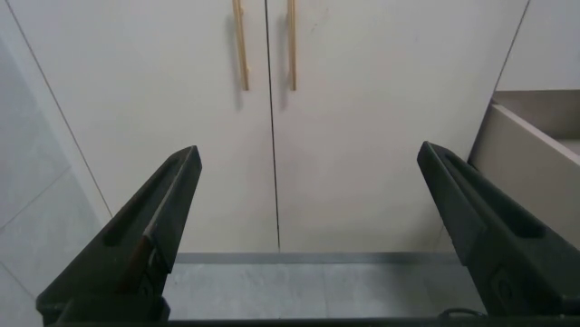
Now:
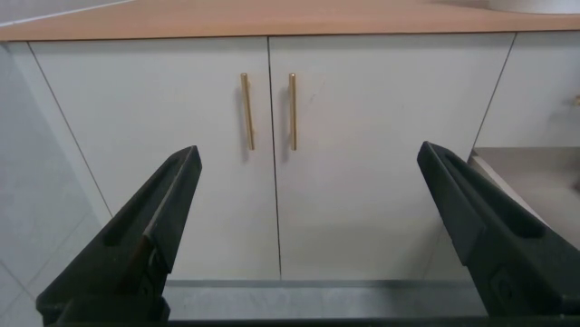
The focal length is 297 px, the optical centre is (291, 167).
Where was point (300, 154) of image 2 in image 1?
[300, 100]
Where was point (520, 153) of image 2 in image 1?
[545, 101]
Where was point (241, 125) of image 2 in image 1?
[234, 63]
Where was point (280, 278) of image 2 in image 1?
[279, 251]
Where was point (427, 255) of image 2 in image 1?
[438, 224]
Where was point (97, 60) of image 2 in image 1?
out of view
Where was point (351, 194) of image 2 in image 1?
[356, 150]
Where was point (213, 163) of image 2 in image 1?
[203, 110]
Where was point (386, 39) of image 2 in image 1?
out of view
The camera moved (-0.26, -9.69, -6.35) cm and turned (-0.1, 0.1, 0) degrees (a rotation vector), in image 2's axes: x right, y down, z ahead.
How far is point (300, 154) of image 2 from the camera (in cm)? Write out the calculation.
Match in image 1: (300, 100)
Lens distortion: small
Without the rotation = (300, 100) rotated by (0.1, -0.1, 0) degrees = (299, 99)
Parallax in y = 99 - 154 = -55 px
Pixels from centre = 99 - 167 = -68 px
Depth = (focal length * move down - pixels from centre * move ahead) / parallax = (297 * (-9.69) - (-68) * (-6.35)) / (-55) = (-2877.93 - 431.8) / (-55) = -3309.73 / (-55) = 60.2 cm
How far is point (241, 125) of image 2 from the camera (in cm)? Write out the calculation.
Match in image 1: (234, 63)
Lens distortion: small
Without the rotation = (234, 63) rotated by (0.1, -0.1, 0) degrees = (233, 62)
Parallax in y = 62 - 125 = -63 px
Pixels from centre = 62 - 167 = -105 px
Depth = (focal length * move down - pixels from centre * move ahead) / parallax = (297 * (-9.69) - (-105) * (-6.35)) / (-63) = (-2877.93 - 666.75) / (-63) = -3544.68 / (-63) = 56.3 cm
